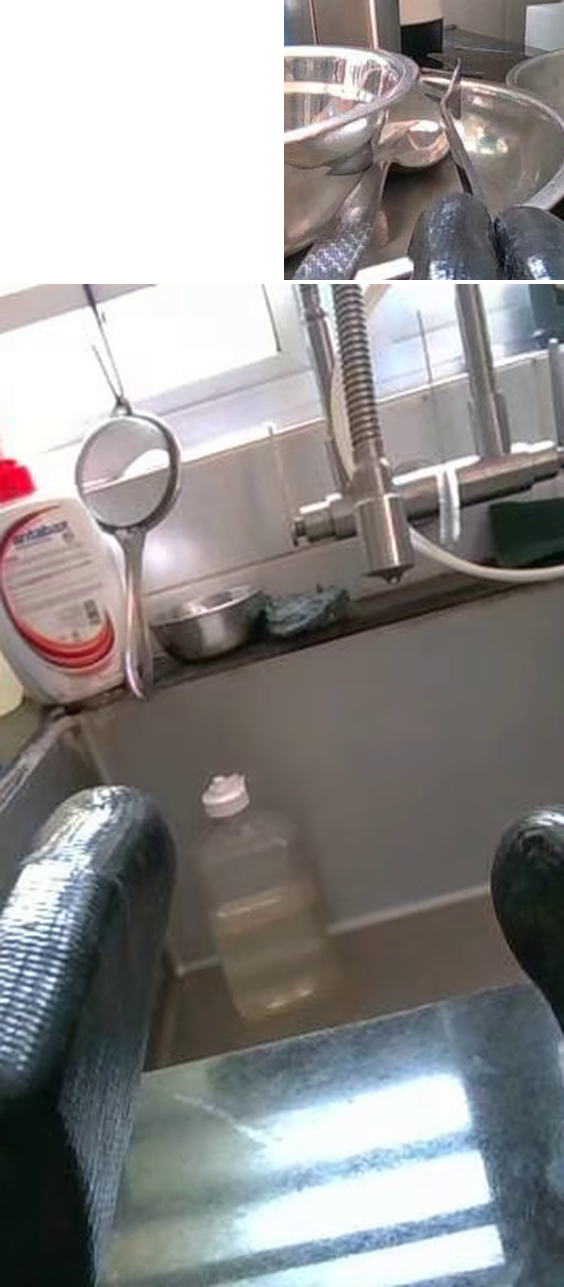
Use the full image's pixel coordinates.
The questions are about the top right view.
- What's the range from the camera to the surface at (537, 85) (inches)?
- About 11.4 in from the camera.
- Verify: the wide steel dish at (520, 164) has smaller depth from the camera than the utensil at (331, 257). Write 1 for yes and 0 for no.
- 0
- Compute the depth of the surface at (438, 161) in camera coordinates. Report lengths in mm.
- 228 mm, roughly.
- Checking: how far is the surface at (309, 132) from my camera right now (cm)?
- 14.1 cm, roughly.
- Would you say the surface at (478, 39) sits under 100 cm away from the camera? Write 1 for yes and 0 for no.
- 1
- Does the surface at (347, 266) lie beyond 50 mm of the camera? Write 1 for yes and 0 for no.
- 1
